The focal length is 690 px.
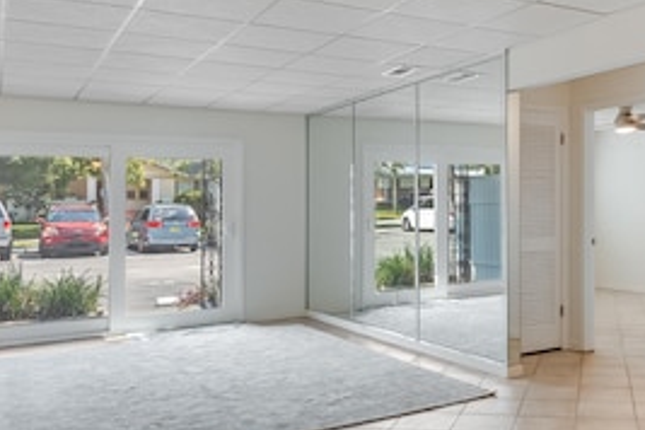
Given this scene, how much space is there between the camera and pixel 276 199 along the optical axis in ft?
29.0

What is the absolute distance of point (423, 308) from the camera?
754cm

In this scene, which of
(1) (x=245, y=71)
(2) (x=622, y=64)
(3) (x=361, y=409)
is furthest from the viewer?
(1) (x=245, y=71)

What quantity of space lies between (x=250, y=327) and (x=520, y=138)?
401cm

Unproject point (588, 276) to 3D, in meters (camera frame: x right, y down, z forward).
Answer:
(2.49, 0.58, 6.06)

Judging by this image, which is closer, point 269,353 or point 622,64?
point 622,64

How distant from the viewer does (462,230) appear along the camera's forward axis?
7.71m

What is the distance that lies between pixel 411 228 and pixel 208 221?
245cm

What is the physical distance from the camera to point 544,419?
4305 mm

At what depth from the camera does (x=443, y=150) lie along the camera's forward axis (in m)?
7.62

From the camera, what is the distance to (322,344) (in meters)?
7.13

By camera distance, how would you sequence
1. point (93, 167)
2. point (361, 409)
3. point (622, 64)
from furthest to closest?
point (93, 167), point (361, 409), point (622, 64)

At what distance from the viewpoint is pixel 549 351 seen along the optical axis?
6125 millimetres

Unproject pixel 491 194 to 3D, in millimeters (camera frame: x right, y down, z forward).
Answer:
(1798, -217, 7001)

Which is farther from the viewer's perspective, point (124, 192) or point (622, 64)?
point (124, 192)

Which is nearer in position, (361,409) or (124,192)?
(361,409)

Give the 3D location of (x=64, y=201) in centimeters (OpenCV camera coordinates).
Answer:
(-260, -16, 809)

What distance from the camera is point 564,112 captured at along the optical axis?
6149 millimetres

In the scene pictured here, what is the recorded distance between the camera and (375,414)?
184 inches

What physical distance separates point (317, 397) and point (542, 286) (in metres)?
2.31

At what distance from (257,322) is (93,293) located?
1785 mm

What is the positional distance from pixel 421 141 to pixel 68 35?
12.2 feet

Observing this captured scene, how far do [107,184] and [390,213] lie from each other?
10.1 feet
